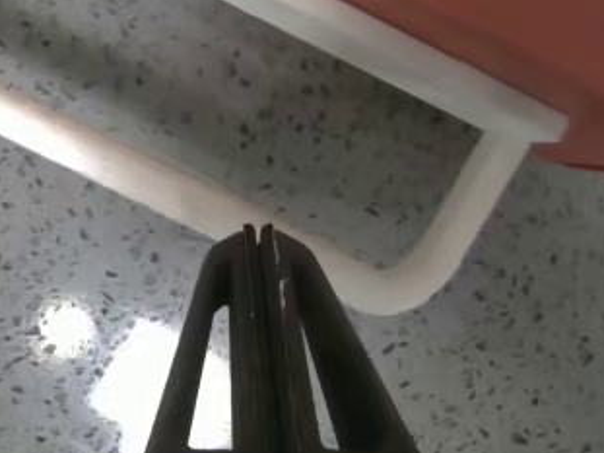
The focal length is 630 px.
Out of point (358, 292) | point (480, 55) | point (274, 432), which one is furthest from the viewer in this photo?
point (358, 292)

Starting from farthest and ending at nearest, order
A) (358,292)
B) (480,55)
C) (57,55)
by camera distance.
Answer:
(57,55) > (358,292) > (480,55)

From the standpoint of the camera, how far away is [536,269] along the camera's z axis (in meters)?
0.194

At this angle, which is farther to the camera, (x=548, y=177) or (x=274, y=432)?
(x=548, y=177)

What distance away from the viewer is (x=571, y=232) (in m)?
0.193

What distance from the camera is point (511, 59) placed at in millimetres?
113

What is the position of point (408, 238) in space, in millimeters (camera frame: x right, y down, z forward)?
(30, 4, 189)

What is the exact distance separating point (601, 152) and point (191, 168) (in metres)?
0.101

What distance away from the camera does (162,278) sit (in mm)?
185

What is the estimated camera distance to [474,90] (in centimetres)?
12.7

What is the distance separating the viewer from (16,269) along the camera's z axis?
182mm

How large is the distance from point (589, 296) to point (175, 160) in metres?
0.127

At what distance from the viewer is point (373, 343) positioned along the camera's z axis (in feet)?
0.634

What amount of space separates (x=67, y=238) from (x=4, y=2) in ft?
0.224

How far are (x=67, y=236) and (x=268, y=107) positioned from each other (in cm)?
7.0

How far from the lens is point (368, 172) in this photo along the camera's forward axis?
0.186 m

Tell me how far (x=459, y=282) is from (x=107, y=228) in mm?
105

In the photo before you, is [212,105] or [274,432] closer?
[274,432]

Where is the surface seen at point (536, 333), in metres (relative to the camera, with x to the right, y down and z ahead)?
(0.068, 0.032, 0.196)

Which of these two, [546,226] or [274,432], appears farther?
[546,226]

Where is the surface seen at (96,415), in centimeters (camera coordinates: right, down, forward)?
(-6.5, 6.0, 18.9)

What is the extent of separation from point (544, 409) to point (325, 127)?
0.355ft

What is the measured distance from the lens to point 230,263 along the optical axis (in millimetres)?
109
